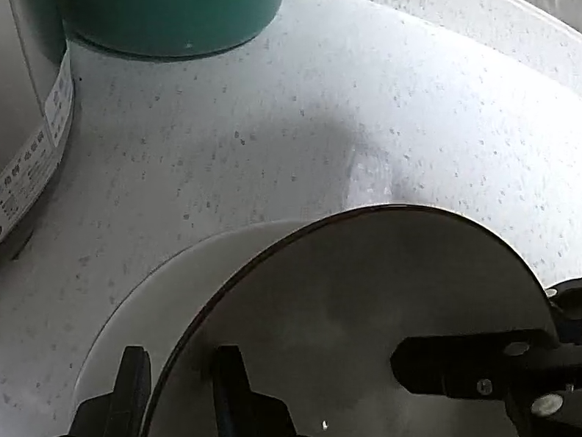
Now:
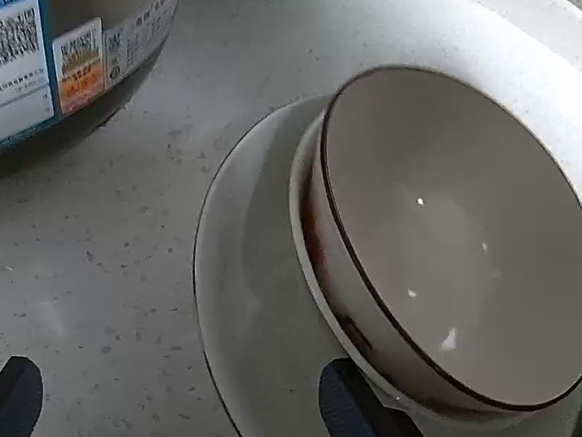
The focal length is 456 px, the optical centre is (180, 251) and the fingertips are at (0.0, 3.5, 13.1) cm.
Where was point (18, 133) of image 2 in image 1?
out of view
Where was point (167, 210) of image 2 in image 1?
[76, 346]
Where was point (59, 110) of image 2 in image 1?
out of view
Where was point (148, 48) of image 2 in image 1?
[34, 192]
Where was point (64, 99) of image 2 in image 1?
out of view
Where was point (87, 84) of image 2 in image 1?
out of view
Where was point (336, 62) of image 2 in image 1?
[266, 140]
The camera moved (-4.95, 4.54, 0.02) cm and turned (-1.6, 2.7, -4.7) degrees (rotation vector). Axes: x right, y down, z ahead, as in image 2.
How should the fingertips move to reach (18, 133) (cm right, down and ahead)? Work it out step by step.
In image 1: out of view, so can't triangulate
Depth ~ 13.7 cm
Right of the camera ~ -5.2 cm
Down from the camera ~ -3.8 cm
Offset = (right, down, depth) - fingertips = (-5.2, -3.8, 13.7) - (0.0, 3.5, 13.1) = (-5.2, -7.3, 0.6) cm
Between the fingers? no
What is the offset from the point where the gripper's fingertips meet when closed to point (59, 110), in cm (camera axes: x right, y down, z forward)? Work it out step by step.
In image 1: out of view, so can't triangulate
Depth ~ 14.3 cm
Right of the camera ~ -4.0 cm
Down from the camera ~ -4.7 cm
Offset = (right, down, depth) - fingertips = (-4.0, -4.7, 14.3) - (0.0, 3.5, 13.1) = (-4.0, -8.2, 1.2) cm
Between the fingers? no
